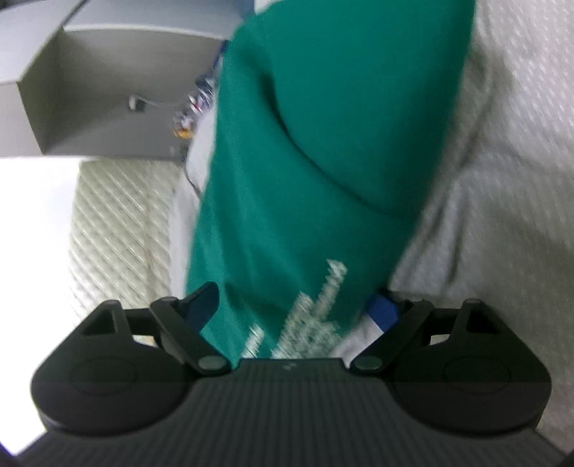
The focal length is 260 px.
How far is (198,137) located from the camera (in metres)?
0.570

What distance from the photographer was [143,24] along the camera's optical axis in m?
0.773

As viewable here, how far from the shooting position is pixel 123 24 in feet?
2.389

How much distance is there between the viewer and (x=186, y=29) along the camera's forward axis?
866mm

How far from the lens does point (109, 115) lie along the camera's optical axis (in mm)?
1049

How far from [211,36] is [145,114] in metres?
0.526

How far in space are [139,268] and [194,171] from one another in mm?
512

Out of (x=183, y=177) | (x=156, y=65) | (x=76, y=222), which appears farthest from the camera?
(x=156, y=65)

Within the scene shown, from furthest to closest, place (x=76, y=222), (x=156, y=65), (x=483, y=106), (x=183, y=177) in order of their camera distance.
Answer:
(x=156, y=65) → (x=76, y=222) → (x=183, y=177) → (x=483, y=106)

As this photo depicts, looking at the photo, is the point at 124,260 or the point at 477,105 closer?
the point at 477,105

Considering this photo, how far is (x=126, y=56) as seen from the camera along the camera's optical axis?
881 mm

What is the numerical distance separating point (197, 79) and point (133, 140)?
1.379 ft

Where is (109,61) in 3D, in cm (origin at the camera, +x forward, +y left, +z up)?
(86.6, 85.0, 78.0)

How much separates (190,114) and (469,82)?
53.23 inches

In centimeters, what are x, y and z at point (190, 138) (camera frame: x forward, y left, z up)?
(106.5, 42.9, 38.2)

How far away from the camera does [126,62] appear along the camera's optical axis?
913mm

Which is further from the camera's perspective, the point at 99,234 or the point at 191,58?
the point at 191,58

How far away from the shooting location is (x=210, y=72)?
1056 mm

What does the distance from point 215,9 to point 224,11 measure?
0.157 feet

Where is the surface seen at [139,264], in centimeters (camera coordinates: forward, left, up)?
(88.3, 56.4, -15.0)

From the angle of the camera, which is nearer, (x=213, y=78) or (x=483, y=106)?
(x=483, y=106)

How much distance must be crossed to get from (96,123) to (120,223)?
59.7cm

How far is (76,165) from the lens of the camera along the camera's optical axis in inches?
36.48
